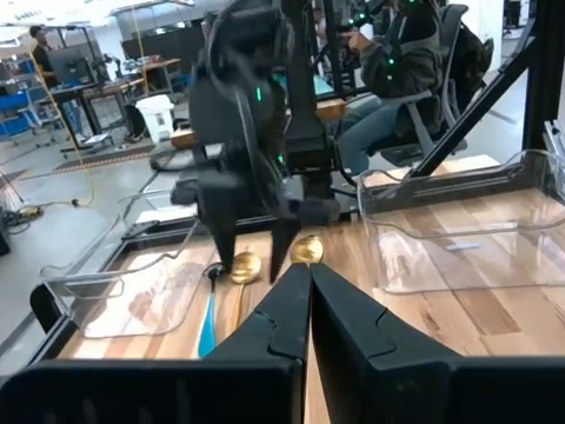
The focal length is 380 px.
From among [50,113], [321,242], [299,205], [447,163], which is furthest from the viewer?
[50,113]

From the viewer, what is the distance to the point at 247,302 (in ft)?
1.671

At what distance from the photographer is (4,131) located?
15.982 ft

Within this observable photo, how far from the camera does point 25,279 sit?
101.54 inches

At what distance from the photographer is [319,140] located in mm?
613

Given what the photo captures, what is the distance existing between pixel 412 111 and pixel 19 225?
3701 millimetres

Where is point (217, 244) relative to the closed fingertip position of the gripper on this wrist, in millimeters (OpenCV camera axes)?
(-83, 17, 324)

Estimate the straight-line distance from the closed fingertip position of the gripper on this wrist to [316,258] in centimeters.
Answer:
45.3

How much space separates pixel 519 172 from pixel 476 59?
1.382 metres

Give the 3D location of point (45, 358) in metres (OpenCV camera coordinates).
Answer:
(-0.299, 0.185, 0.469)

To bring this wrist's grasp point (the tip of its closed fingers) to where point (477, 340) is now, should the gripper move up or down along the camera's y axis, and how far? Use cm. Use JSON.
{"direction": "down", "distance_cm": 11.0}

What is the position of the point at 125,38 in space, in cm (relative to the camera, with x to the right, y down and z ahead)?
(-199.4, -220.2, 478.1)

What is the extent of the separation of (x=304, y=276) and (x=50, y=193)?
190.87 inches

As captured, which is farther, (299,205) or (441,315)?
(441,315)

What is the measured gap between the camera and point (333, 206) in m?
0.398

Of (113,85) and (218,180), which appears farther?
(113,85)

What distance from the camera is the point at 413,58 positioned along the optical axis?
156.0 cm

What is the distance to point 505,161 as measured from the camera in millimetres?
680

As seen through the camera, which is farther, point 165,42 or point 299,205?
point 165,42

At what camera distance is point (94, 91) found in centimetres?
484.2

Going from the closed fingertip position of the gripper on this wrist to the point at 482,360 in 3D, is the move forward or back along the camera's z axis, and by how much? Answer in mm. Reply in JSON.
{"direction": "back", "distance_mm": 74}

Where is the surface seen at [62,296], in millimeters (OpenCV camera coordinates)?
(-287, 110, 489)

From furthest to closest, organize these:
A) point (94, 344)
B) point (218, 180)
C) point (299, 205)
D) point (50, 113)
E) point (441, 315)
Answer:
point (50, 113), point (94, 344), point (441, 315), point (299, 205), point (218, 180)

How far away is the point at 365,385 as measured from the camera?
61 millimetres

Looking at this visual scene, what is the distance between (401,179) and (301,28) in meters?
0.298

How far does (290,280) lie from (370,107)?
1.763 metres

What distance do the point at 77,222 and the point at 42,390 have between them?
12.354 feet
